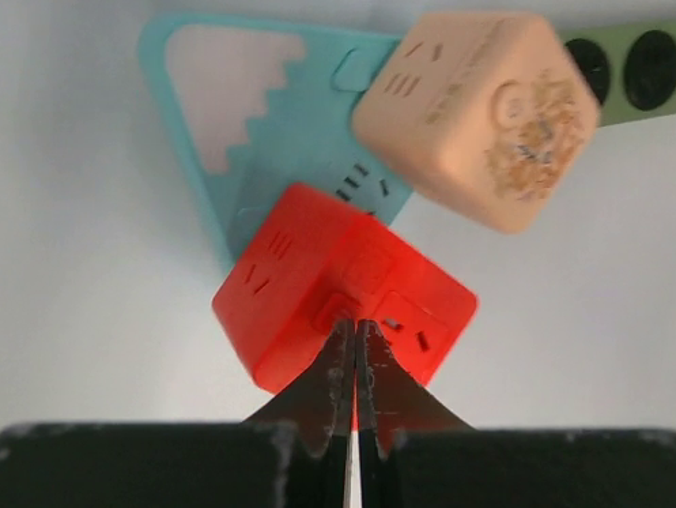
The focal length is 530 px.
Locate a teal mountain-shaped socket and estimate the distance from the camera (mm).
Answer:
(276, 128), 189 mm

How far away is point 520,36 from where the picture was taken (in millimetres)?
150

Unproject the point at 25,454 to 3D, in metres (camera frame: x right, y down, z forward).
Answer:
(-0.019, 0.012, 0.033)

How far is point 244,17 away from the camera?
0.21m

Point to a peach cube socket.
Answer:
(479, 115)

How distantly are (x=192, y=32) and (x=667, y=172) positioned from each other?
273 millimetres

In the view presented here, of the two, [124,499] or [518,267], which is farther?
[518,267]

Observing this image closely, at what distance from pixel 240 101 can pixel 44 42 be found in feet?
0.25

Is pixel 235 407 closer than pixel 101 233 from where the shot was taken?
No

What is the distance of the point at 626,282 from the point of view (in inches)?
12.48

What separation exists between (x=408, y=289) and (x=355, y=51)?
0.291 feet

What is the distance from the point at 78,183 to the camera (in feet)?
0.69

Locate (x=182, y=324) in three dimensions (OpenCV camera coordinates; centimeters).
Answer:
(-6.9, 3.2, 23.8)

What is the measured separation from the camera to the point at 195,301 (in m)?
0.24

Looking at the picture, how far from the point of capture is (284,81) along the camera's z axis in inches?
7.30

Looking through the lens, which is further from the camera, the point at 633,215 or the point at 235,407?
the point at 633,215

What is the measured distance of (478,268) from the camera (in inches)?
11.00

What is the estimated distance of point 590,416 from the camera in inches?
13.30

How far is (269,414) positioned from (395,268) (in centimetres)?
8.0
